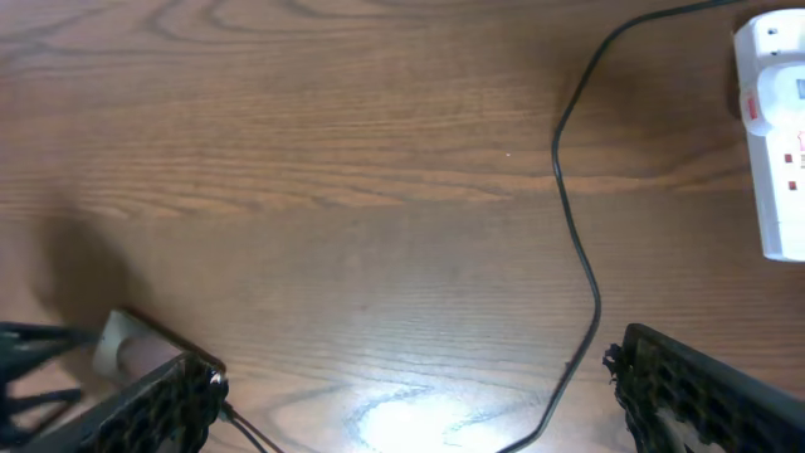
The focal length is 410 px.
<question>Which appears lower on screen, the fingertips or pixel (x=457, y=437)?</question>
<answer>In the image, pixel (x=457, y=437) appears lower than the fingertips.</answer>
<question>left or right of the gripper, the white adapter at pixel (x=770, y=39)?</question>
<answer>Right, no doubt.</answer>
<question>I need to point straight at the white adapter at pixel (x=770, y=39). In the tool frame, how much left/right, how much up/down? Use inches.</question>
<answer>Go 11.9 in right and 2.8 in up.</answer>
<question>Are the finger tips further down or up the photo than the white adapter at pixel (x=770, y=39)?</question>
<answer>The finger tips are further down in the photo.</answer>
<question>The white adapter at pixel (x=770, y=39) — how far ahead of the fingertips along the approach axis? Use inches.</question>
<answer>11.6 in in the pointing direction.</answer>
